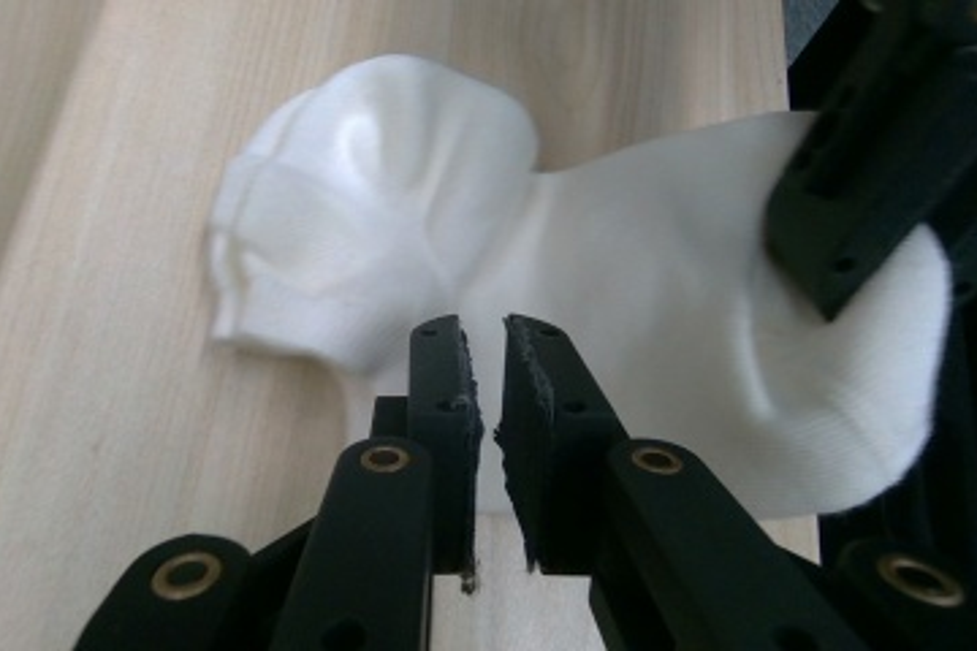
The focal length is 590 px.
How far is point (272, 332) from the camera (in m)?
0.13
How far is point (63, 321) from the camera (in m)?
0.13
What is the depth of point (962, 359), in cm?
20.9
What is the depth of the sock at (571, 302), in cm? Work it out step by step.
Real span ≈ 14.2 cm
Edges: (208, 251), (941, 355)
Apparent span = √((941 - 208)² + (355 - 251)²) = 740 px
Depth = focal length × real span / apparent span = 590 × 14.2 / 740 = 11.3 cm
